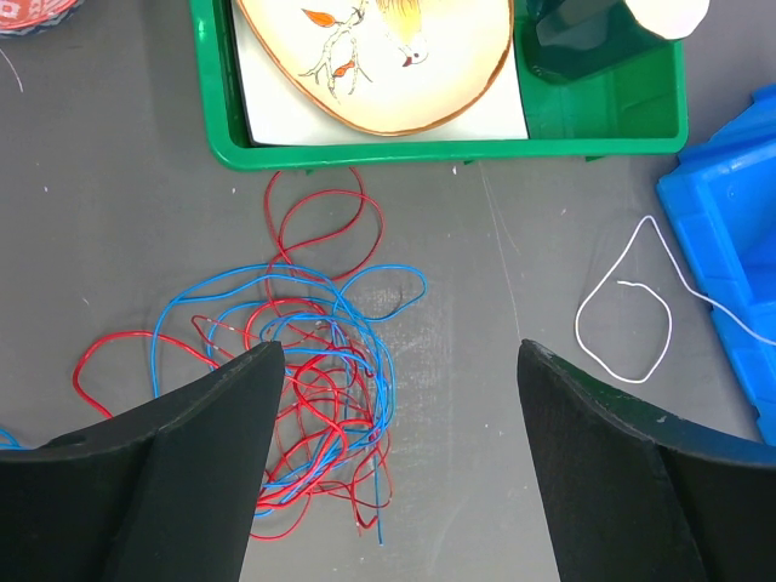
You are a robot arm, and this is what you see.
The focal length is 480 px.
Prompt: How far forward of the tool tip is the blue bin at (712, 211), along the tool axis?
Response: 24.0 cm.

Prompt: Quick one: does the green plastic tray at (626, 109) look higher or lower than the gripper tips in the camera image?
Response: Higher.

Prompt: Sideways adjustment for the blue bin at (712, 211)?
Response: Right 27.6 cm.

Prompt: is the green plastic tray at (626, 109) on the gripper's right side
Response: Yes.

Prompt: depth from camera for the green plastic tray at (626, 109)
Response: 42.1 cm.

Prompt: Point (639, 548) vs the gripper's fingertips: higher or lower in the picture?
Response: Lower.

